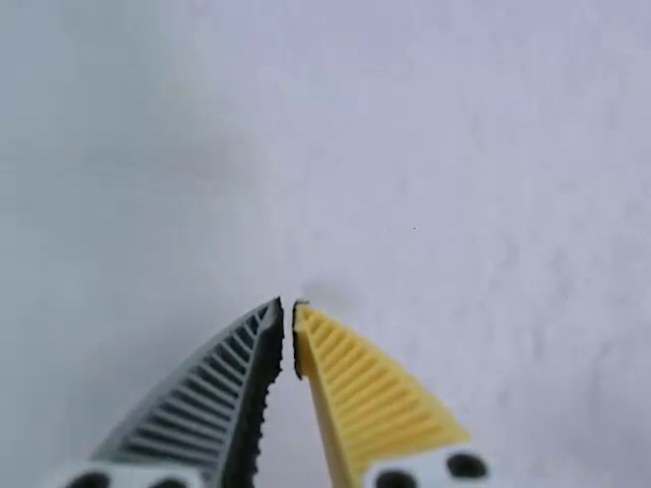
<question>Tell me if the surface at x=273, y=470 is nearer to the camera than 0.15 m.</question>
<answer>No</answer>
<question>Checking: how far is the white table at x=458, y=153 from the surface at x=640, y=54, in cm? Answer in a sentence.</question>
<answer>Measured in 3D, the distance from the white table at x=458, y=153 to the surface at x=640, y=54 is 8.3 cm.</answer>
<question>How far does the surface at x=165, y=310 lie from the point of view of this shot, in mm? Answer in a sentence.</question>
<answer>The distance from the camera to the surface at x=165, y=310 is 230 mm.</answer>
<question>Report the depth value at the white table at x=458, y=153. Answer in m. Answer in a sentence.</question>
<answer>The estimated depth of the white table at x=458, y=153 from the camera is 0.204 m.</answer>
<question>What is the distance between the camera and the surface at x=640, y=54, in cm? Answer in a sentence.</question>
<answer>The camera sees the surface at x=640, y=54 at a depth of 18.9 cm.</answer>
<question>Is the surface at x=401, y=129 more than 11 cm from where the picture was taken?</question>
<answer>Yes</answer>
